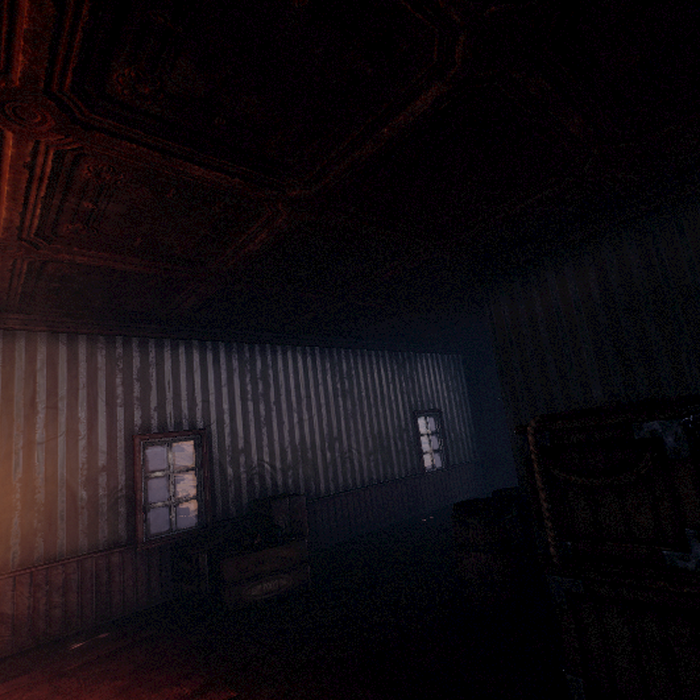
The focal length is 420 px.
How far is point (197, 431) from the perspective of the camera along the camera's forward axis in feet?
21.8

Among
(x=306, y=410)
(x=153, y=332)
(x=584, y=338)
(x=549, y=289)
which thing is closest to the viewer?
(x=584, y=338)

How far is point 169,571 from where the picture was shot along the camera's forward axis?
5.99 m

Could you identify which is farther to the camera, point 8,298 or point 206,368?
point 206,368

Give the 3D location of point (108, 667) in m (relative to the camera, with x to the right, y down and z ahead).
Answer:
(-2.33, 3.08, 4.15)

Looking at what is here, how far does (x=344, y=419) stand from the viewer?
864cm

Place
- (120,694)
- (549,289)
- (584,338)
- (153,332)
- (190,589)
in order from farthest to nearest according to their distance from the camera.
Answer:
1. (153,332)
2. (190,589)
3. (549,289)
4. (584,338)
5. (120,694)

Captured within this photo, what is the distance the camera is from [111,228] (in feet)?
12.7

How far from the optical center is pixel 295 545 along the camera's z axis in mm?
5573

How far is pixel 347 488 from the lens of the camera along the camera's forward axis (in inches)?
326

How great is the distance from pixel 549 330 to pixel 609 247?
1.12m

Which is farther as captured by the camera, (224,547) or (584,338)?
(224,547)

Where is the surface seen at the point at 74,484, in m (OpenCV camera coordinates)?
(-3.55, 1.74, 5.59)

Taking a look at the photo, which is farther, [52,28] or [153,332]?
[153,332]

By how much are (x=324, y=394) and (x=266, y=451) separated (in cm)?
168

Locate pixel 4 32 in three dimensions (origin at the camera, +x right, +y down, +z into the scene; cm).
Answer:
(-163, -151, 210)

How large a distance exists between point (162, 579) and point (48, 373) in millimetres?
3176

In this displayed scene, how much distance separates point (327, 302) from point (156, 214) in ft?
10.4

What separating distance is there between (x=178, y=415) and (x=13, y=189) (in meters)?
4.05

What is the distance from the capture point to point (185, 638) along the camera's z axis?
4.56 m

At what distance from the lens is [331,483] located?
8.08m

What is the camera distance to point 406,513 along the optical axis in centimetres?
907

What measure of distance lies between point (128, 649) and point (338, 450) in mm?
4540
